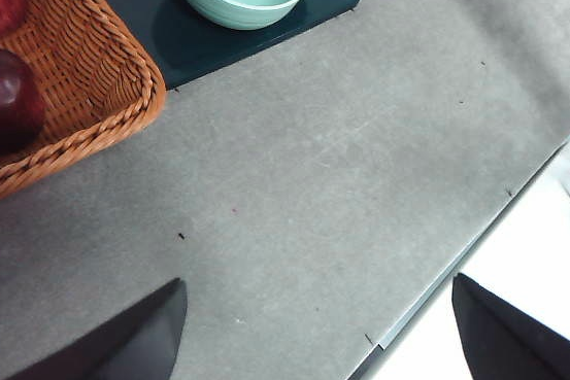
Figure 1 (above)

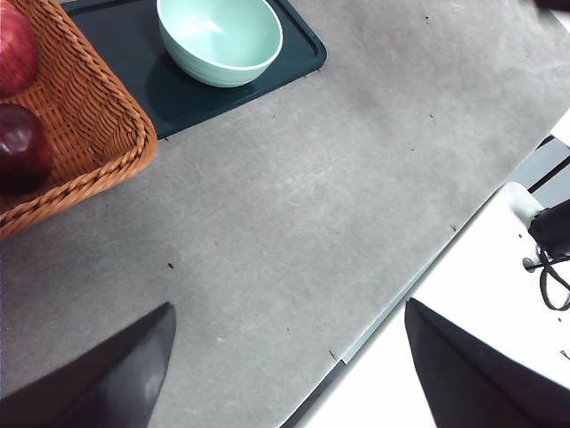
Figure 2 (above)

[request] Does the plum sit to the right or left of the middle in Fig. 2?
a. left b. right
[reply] a. left
